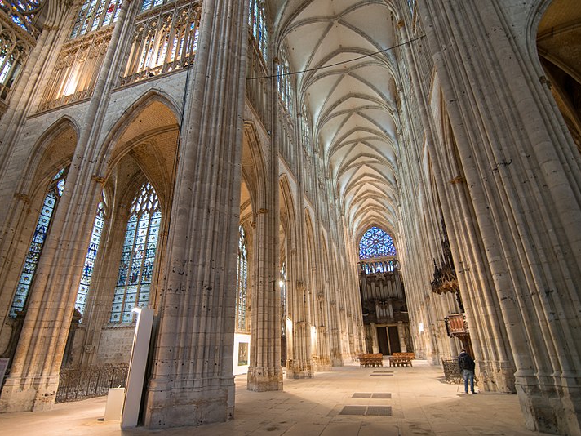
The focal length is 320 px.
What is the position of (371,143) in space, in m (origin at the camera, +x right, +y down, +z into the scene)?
(8.04, -7.46, 32.30)

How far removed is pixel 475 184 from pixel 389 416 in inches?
184

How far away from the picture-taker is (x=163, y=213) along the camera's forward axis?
54.8 ft

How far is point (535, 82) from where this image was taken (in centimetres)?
623

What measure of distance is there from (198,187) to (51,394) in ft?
21.0

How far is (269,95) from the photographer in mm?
15172

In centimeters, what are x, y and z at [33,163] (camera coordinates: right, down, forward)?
(-962, -204, 1160)

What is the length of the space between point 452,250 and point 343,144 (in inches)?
927

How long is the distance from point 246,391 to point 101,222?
13.4 meters

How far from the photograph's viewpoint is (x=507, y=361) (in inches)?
307

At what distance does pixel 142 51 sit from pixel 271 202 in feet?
27.1

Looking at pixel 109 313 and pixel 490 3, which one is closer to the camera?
pixel 490 3

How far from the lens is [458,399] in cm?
733

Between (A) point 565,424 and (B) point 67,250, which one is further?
(B) point 67,250

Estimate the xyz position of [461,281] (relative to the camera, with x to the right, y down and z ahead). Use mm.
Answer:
(4685, 1736, 9018)

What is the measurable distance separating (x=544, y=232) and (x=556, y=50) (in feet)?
27.3

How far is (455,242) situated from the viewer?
31.2 ft

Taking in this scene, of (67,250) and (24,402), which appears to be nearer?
(24,402)

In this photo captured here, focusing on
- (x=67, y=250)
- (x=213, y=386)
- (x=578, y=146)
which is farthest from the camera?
(x=578, y=146)

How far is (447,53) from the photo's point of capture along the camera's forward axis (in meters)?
7.53

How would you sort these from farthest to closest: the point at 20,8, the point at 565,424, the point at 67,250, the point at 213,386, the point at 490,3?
the point at 20,8 > the point at 67,250 > the point at 490,3 > the point at 213,386 > the point at 565,424

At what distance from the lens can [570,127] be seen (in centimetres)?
1183

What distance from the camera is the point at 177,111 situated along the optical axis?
10821mm
